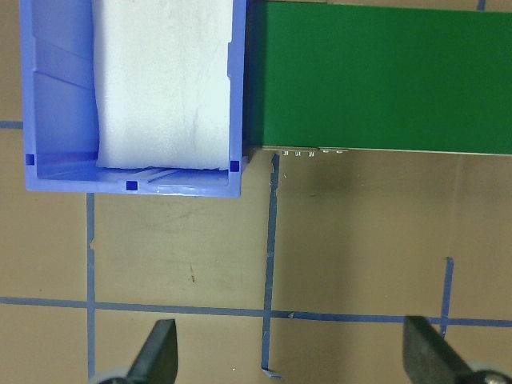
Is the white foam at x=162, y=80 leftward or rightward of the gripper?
Left.

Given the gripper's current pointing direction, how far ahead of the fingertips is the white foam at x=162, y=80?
11 inches.

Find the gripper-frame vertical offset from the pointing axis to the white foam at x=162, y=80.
Up 6 inches.

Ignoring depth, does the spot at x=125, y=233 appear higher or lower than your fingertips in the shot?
Higher.

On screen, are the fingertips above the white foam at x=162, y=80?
No.

